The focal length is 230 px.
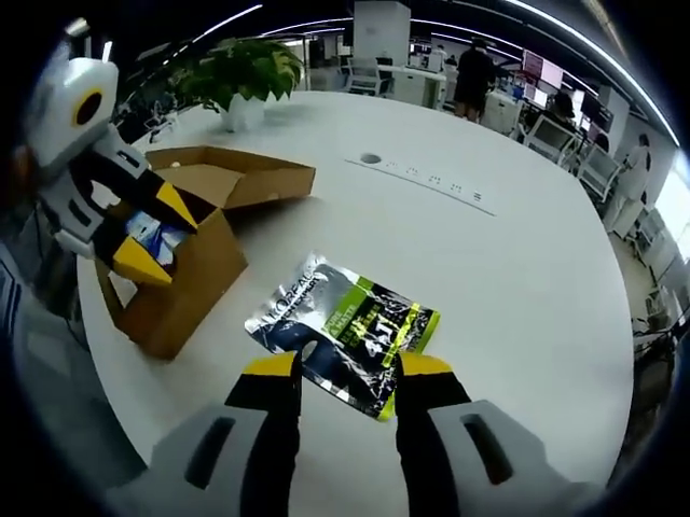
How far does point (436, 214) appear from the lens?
313 millimetres

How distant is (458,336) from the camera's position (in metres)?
0.199

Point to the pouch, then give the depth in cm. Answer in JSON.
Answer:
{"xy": [343, 333], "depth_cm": 20.4}

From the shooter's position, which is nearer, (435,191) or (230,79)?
(435,191)

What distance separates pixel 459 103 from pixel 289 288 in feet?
8.899

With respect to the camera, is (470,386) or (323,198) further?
(323,198)

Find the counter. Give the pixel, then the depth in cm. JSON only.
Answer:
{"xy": [507, 280], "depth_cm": 23.8}

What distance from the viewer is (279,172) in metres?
0.234

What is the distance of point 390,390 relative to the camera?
17.0cm

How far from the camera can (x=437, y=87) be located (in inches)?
89.58

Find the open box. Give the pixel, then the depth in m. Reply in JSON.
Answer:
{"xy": [189, 265], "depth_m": 0.173}

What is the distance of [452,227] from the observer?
0.972 feet

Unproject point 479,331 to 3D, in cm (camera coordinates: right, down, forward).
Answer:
(14.1, 8.1, 20.0)

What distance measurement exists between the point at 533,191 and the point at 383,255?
0.438 meters

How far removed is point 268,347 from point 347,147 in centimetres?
41.7

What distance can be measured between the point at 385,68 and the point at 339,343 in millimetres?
3379

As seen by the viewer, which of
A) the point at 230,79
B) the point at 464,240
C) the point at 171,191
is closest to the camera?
the point at 171,191

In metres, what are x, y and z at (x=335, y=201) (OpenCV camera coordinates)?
(-0.014, -0.078, 0.329)

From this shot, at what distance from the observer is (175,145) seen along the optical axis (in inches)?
23.07

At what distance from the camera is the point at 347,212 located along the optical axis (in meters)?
0.313
